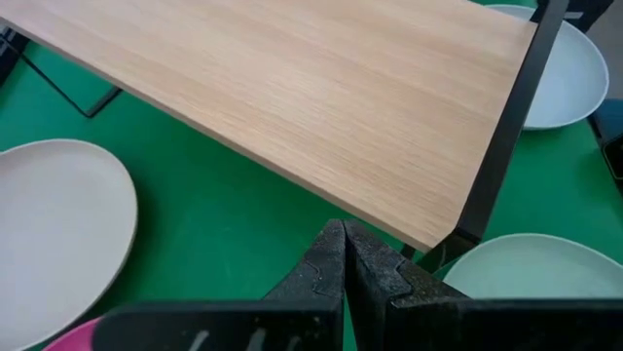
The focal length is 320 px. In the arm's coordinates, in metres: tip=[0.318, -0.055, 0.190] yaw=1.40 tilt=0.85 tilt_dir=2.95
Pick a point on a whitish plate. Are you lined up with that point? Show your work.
Whitish plate: at (68, 196)
Going straight down, the gripper lands at: (333, 266)
Error right in the image ~ -0.257 m
Error up in the image ~ 0.101 m
Image right, in the arm's axes = (cos(yaw), sin(yaw)) = (cos(1.40), sin(1.40)) = (0.170, 0.985)
Image up, in the arm's axes = (-sin(yaw), cos(yaw)) = (-0.985, 0.170)
Move = error right * image right + error up * image up = -0.257 * (0.170, 0.985) + 0.101 * (-0.985, 0.170) = (-0.143, -0.236) m
New position = tip + move = (0.318, -0.055) + (-0.143, -0.236) = (0.175, -0.291) m
Distance to move = sqrt((-0.143)**2 + (-0.236)**2) = 0.276 m
Lined up (within 0.02 m)? 0.276 >= 0.02, so no
